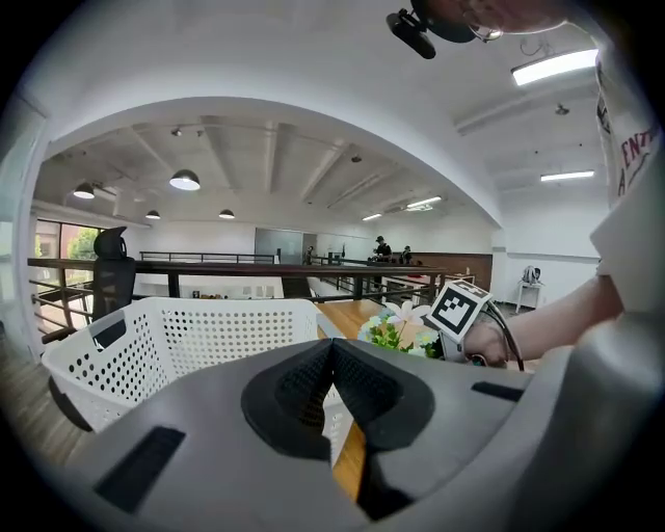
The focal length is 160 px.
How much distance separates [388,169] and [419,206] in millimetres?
1675

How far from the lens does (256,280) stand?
5977 mm

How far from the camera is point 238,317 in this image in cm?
27.2

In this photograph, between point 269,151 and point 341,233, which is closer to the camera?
point 269,151

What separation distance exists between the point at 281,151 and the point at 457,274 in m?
5.94

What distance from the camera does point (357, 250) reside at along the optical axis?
6.44m

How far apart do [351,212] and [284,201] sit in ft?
9.68

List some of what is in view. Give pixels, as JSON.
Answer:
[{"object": "flowers", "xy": [400, 331]}, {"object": "basket", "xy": [188, 334]}]

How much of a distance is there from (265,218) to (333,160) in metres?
3.70

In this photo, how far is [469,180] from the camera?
1.94m

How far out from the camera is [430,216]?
490.4cm

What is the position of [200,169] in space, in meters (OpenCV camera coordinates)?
(-4.024, -2.875, 3.526)

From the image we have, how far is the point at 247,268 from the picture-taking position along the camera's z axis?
875mm

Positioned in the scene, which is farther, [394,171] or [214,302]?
[394,171]

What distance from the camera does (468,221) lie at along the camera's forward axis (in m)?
3.94

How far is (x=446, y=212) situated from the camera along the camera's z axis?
4485 mm

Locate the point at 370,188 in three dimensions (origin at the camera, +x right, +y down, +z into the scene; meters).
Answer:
(1.288, -2.485, 4.818)
